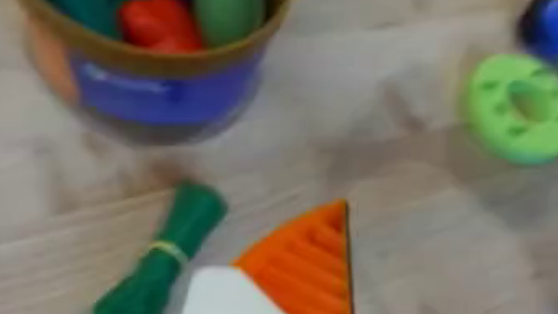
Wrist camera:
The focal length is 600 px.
Q: In this picture, how far from the camera is the vegetable at (x=149, y=273)? [centimeters]
A: 30.5
Q: For this image, determine the depth of point (x=427, y=198). [centimeters]
A: 38.8
Q: Give the depth of point (x=48, y=200) relative to the camera. [centimeters]
A: 33.3
Q: Along the viewing direction, how far away is point (x=130, y=200)? [centimeters]
A: 34.3
